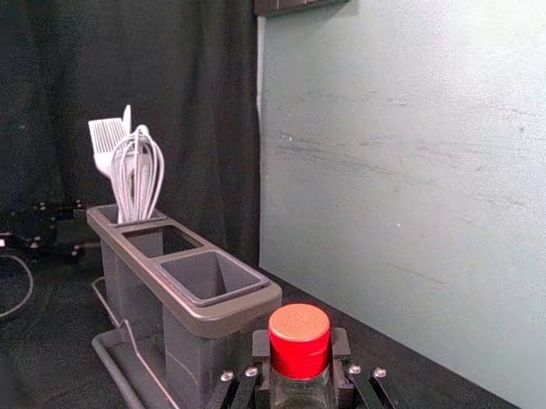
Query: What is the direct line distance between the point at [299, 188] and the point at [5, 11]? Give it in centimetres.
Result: about 69.3 centimetres
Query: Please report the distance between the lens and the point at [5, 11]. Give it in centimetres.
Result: about 67.7 centimetres
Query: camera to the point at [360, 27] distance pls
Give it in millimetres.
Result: about 725 millimetres
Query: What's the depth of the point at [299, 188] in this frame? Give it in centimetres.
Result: about 92.2 centimetres
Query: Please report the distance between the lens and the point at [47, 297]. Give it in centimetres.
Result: about 48.8 centimetres
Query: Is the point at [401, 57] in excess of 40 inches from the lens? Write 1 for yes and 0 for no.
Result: 0
